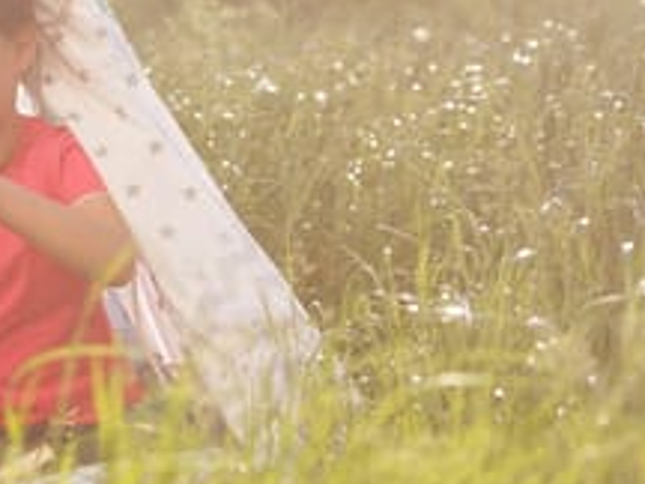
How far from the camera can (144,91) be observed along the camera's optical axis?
14.1ft

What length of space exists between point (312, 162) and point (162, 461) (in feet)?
8.21

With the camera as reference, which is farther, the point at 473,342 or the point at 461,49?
the point at 461,49

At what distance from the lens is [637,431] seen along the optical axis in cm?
296

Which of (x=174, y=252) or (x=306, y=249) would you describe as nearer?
(x=174, y=252)

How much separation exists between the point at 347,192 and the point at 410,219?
0.18m

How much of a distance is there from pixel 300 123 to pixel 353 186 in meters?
0.65

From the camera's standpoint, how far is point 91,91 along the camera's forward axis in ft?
14.1

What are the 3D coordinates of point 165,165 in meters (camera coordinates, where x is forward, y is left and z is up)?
(4.24, 0.29, 0.14)

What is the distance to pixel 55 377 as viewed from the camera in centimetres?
445

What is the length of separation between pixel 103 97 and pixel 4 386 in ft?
2.02

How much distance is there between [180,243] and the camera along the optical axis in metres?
4.18

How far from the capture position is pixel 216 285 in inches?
164

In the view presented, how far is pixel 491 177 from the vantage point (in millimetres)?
4943

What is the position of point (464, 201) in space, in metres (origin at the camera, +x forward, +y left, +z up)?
(4.82, -0.29, 0.08)

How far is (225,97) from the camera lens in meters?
6.00

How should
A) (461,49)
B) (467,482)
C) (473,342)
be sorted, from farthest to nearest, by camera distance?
(461,49)
(473,342)
(467,482)

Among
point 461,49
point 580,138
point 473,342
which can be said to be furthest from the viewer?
point 461,49

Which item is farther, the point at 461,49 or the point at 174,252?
the point at 461,49

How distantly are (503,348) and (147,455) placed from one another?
672mm

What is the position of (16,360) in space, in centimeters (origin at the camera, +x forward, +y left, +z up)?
(450, 59, -23)

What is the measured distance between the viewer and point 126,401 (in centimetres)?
442

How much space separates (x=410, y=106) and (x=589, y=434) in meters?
2.50
